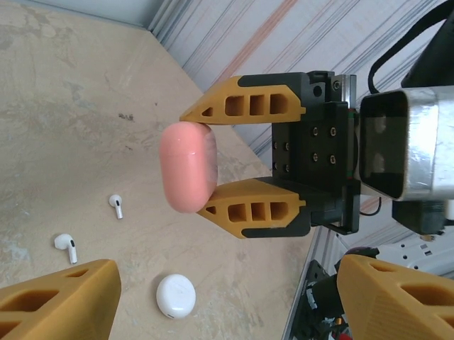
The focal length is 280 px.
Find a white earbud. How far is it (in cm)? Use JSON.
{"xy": [64, 241], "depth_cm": 28.5}
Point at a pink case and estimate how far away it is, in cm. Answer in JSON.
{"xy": [188, 151], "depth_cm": 12.2}
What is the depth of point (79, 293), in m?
0.069
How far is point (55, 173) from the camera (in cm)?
33.4
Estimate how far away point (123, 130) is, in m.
0.460
